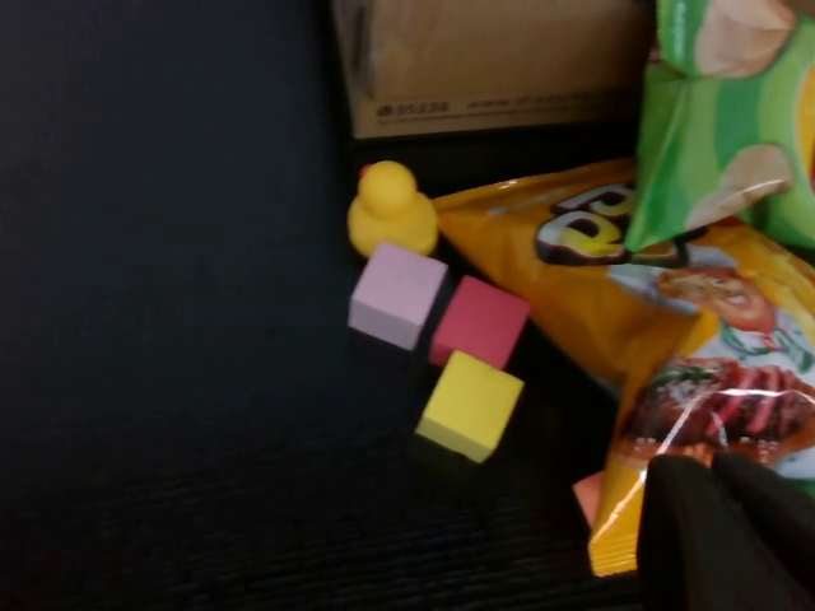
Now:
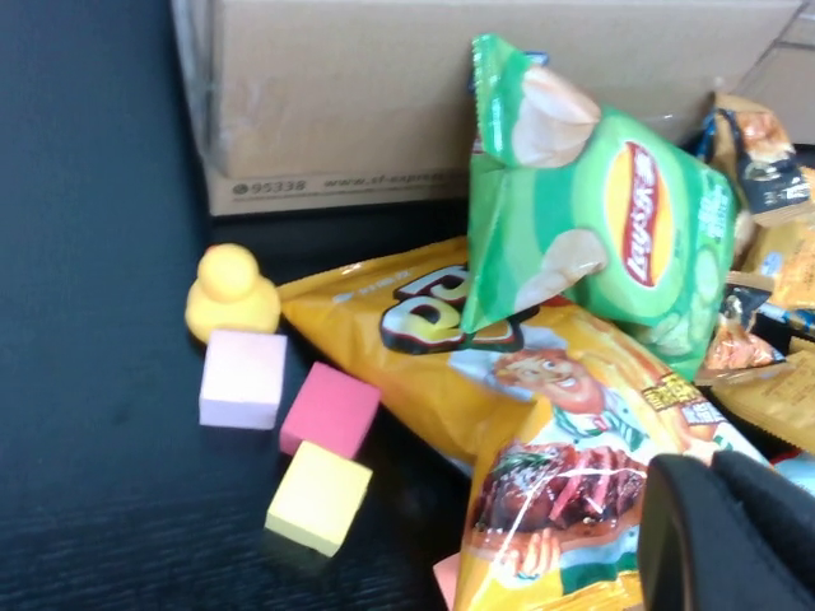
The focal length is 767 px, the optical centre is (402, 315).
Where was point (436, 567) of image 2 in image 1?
[575, 485]
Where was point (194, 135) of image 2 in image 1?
[339, 56]
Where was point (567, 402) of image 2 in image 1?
[735, 318]
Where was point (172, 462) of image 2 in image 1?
[323, 373]
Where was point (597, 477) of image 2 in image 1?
[761, 397]
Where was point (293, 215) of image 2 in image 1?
[435, 137]
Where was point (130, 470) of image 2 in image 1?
[285, 378]
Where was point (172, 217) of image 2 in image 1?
[319, 138]
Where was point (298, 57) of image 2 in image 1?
out of view
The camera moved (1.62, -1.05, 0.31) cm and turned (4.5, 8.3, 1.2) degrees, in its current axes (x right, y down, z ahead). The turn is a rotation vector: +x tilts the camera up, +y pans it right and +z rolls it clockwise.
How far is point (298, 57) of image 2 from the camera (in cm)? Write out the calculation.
Match in image 1: out of view, so can't triangulate
Depth ≈ 35.3 cm
